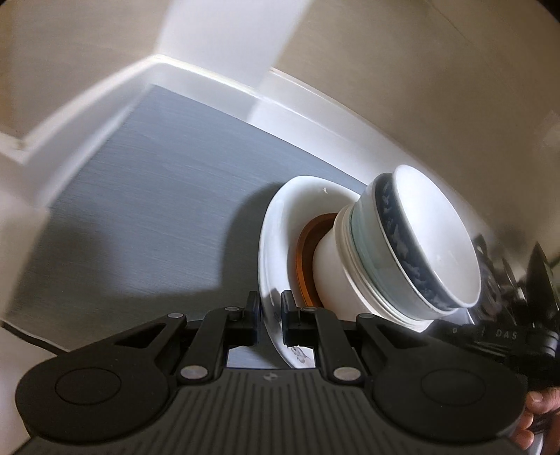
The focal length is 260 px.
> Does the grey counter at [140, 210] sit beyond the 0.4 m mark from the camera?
No
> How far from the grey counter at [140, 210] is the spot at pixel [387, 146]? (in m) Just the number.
0.444
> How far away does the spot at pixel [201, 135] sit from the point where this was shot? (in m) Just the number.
0.251
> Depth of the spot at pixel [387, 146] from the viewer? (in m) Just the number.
0.447
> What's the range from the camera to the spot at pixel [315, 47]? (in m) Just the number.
0.341
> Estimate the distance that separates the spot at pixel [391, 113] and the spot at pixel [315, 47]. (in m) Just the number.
0.183
